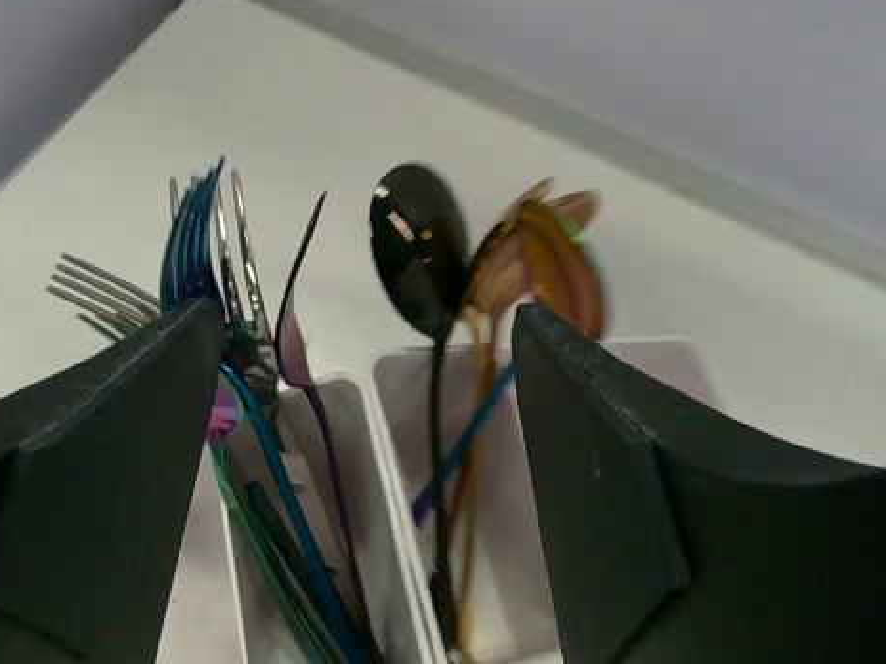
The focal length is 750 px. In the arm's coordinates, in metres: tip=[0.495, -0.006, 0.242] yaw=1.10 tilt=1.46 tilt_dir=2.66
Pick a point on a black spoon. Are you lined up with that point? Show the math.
Black spoon: at (421, 250)
Where the gripper would land if lowered vertically: (338, 476)
Offset right in the picture ≈ 0.018 m
Offset up in the picture ≈ 0.045 m
Picture right, in the arm's axes = (cos(yaw), sin(yaw)) = (cos(1.10), sin(1.10)) = (0.454, 0.891)
Picture up, in the arm's axes = (-sin(yaw), cos(yaw)) = (-0.891, 0.454)
Move = offset right · picture right + offset up · picture up = 0.018 · (0.454, 0.891) + 0.045 · (-0.891, 0.454) = (-0.032, 0.036) m
Goal = tip + move = (0.495, -0.006) + (-0.032, 0.036) = (0.463, 0.030) m
Length of the move = √((-0.032)² + 0.036²) = 0.048 m
Lined up (within 0.02 m)? 0.048 ≥ 0.02, so no
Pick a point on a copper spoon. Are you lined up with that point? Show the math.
Copper spoon: at (548, 250)
Where the gripper would land if lowered vertically: (338, 476)
Offset right in the picture ≈ 0.051 m
Offset up in the picture ≈ 0.039 m
Picture right, in the arm's axes = (cos(yaw), sin(yaw)) = (cos(1.10), sin(1.10)) = (0.454, 0.891)
Picture up, in the arm's axes = (-sin(yaw), cos(yaw)) = (-0.891, 0.454)
Move = offset right · picture right + offset up · picture up = 0.051 · (0.454, 0.891) + 0.039 · (-0.891, 0.454) = (-0.012, 0.063) m
Goal = tip + move = (0.495, -0.006) + (-0.012, 0.063) = (0.483, 0.057) m
Length of the move = √((-0.012)² + 0.063²) = 0.064 m
Lined up (within 0.02 m)? 0.064 ≥ 0.02, so no
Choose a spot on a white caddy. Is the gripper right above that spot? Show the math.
White caddy: at (398, 497)
Where the gripper would land if lowered vertically: (338, 476)
Offset right in the picture ≈ 0.016 m
Offset up in the picture ≈ -0.014 m
Picture right, in the arm's axes = (cos(yaw), sin(yaw)) = (cos(1.10), sin(1.10)) = (0.454, 0.891)
Picture up, in the arm's axes = (-sin(yaw), cos(yaw)) = (-0.891, 0.454)
Move = offset right · picture right + offset up · picture up = 0.016 · (0.454, 0.891) + (-0.014) · (-0.891, 0.454) = (0.020, 0.008) m
Goal = tip + move = (0.495, -0.006) + (0.020, 0.008) = (0.515, 0.002) m
Length of the move = √(0.020² + 0.008²) = 0.022 m
Lined up (within 0.02 m)? 0.022 ≥ 0.02, so no
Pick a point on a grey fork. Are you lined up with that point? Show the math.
Grey fork: at (98, 289)
Where the gripper would land if lowered vertically: (338, 476)
Offset right in the picture ≈ -0.126 m
Offset up in the picture ≈ 0.119 m
Picture right, in the arm's axes = (cos(yaw), sin(yaw)) = (cos(1.10), sin(1.10)) = (0.454, 0.891)
Picture up, in the arm's axes = (-sin(yaw), cos(yaw)) = (-0.891, 0.454)
Move = offset right · picture right + offset up · picture up = -0.126 · (0.454, 0.891) + 0.119 · (-0.891, 0.454) = (-0.163, -0.058) m
Goal = tip + move = (0.495, -0.006) + (-0.163, -0.058) = (0.332, -0.064) m
Length of the move = √((-0.163)² + (-0.058)²) = 0.173 m
Lined up (within 0.02 m)? 0.173 ≥ 0.02, so no
